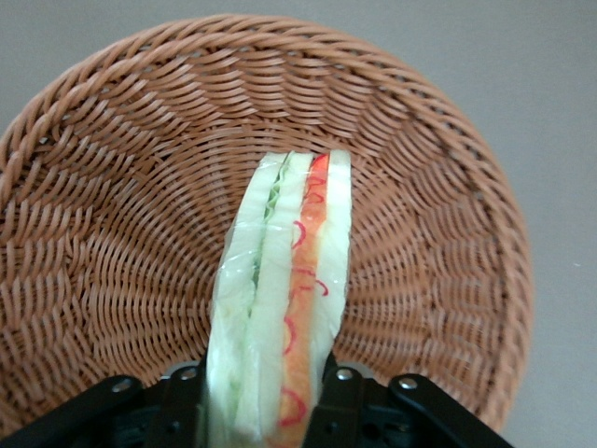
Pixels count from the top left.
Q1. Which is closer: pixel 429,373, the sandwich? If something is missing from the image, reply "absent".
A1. sandwich

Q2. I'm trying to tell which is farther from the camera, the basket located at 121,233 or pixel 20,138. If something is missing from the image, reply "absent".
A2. basket located at 121,233

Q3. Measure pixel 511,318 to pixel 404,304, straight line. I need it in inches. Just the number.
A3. 2.4

